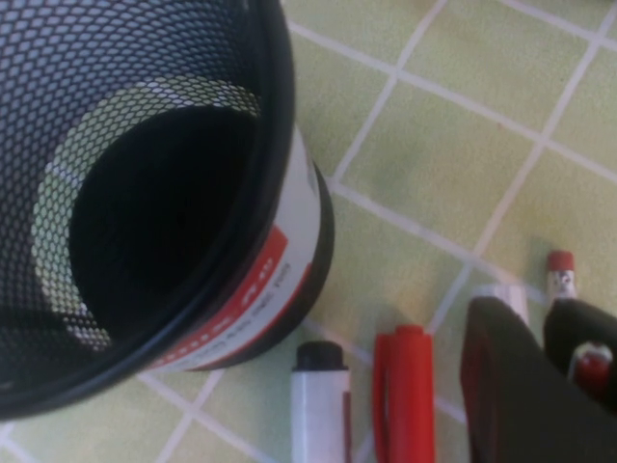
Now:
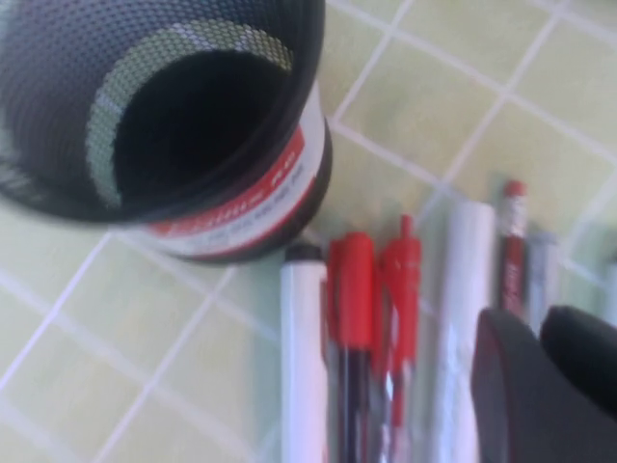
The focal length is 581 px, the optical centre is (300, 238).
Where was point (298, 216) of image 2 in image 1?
[292, 312]
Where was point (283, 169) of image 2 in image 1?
[258, 281]
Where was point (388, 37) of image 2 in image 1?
[394, 79]
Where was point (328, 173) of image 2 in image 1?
[329, 248]
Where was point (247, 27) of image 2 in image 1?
[222, 83]
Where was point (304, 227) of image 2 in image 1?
[302, 317]
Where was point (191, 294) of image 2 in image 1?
[167, 407]
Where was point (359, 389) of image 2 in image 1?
out of view
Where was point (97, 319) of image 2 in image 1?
[56, 441]
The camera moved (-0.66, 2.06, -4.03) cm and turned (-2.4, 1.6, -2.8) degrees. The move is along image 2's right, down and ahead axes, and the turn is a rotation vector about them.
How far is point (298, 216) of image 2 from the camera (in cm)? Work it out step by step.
In image 1: (292, 312)
Lens distortion: small
Corrected for the turn = (292, 312) rotated by (2.4, -1.6, 2.8) degrees = (273, 287)
Parallax in y = 287 − 216 = 71 px
Pixels from centre = 287 − 238 = 49 px
Depth = (focal length × move down − pixels from centre × move ahead) / parallax = (581 × 2.06 − 49 × (-4.03)) / 71 = (1196.86 − (-197.47)) / 71 = 1394.33 / 71 = 19.6 cm
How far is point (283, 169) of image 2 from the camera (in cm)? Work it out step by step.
In image 1: (258, 281)
Lens distortion: small
Corrected for the turn = (258, 281) rotated by (2.4, -1.6, 2.8) degrees = (240, 254)
Parallax in y = 254 − 169 = 85 px
Pixels from centre = 254 − 238 = 16 px
Depth = (focal length × move down − pixels from centre × move ahead) / parallax = (581 × 2.06 − 16 × (-4.03)) / 85 = (1196.86 − (-64.48)) / 85 = 1261.34 / 85 = 14.8 cm
